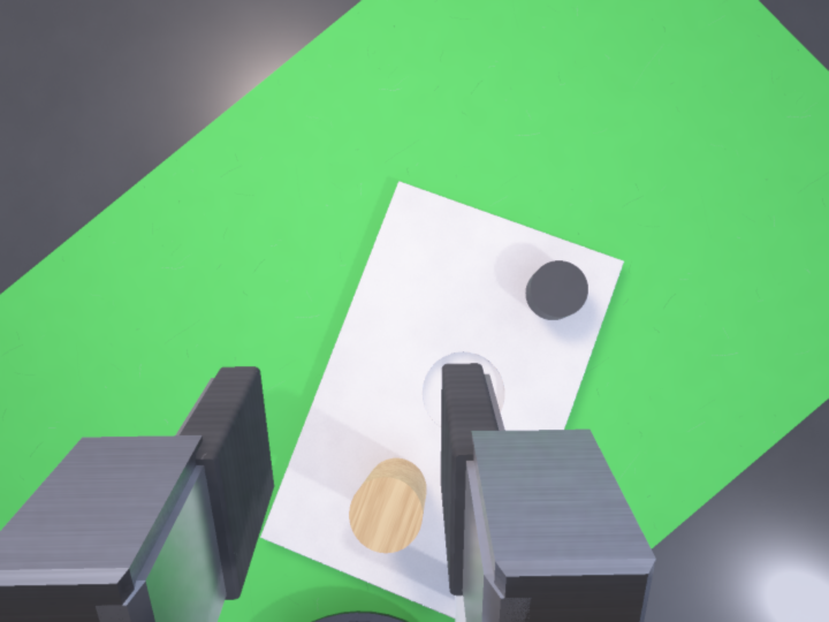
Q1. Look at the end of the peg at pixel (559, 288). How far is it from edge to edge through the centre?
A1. 0.030 metres.

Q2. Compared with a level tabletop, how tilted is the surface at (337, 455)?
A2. 0°.

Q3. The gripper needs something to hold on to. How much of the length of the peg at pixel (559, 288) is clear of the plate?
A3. 0.021 metres.

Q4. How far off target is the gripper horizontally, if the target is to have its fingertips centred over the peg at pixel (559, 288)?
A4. 0.093 metres.

